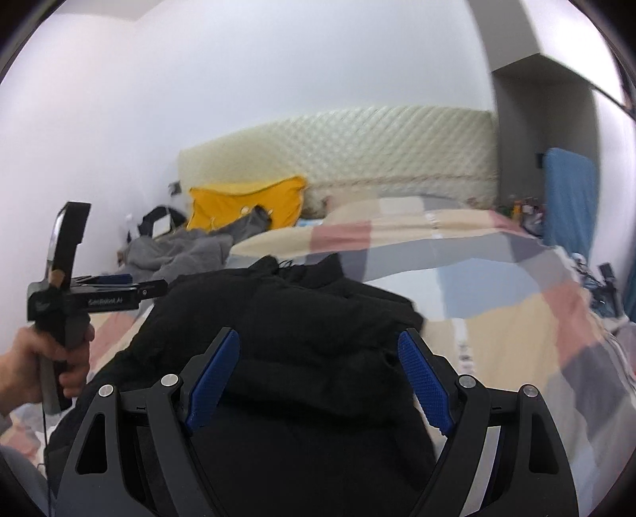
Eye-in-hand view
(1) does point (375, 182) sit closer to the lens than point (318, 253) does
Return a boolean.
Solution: False
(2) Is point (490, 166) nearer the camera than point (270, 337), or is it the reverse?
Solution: point (270, 337)
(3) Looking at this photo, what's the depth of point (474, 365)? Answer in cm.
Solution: 29.8
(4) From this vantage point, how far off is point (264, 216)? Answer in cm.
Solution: 94.6
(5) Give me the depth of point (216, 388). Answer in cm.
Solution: 8.1
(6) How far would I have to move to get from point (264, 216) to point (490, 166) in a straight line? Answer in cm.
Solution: 109.0
